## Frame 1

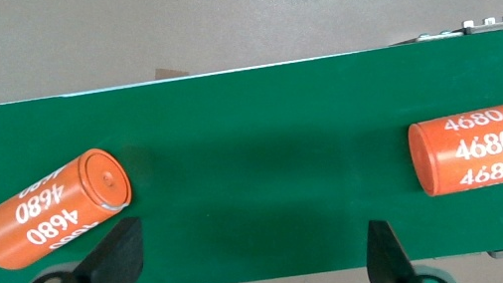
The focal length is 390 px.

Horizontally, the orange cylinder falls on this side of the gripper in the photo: left
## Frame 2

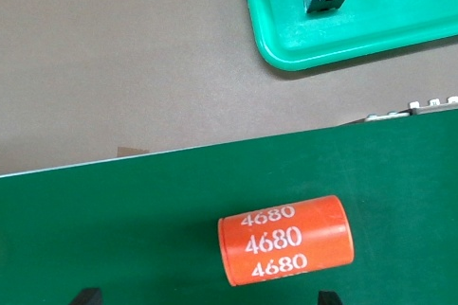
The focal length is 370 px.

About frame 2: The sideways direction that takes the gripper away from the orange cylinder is left.
